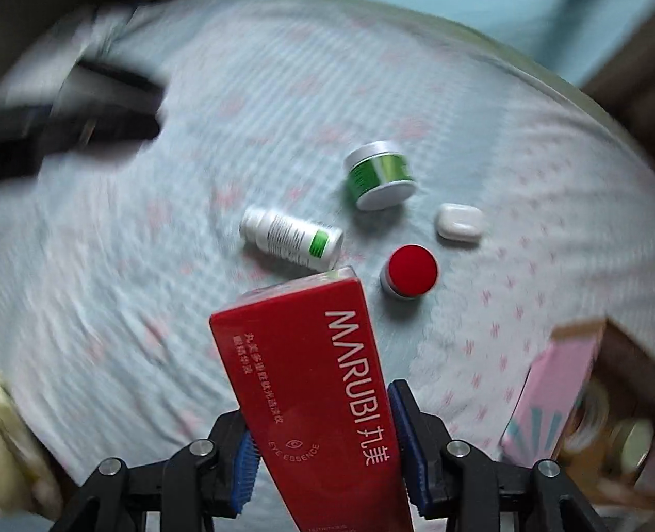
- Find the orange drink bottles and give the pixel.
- This photo doesn't show any orange drink bottles.
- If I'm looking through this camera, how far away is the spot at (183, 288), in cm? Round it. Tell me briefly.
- The depth of the spot at (183, 288) is 38 centimetres.
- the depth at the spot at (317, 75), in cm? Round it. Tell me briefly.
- The camera is separated from the spot at (317, 75) by 46 centimetres.
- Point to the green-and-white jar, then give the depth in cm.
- (381, 176), 33 centimetres
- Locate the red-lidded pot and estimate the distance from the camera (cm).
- (410, 271), 33 centimetres
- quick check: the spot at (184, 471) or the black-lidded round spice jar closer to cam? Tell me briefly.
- No black-lidded round spice jar in view, so I can't say.
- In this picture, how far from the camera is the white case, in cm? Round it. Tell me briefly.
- The estimated depth of the white case from the camera is 37 centimetres.
